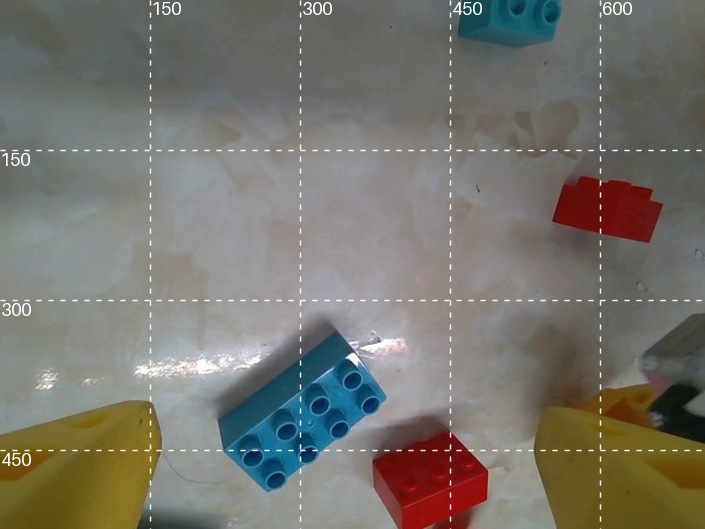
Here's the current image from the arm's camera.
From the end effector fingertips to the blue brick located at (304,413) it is 8.6 cm.
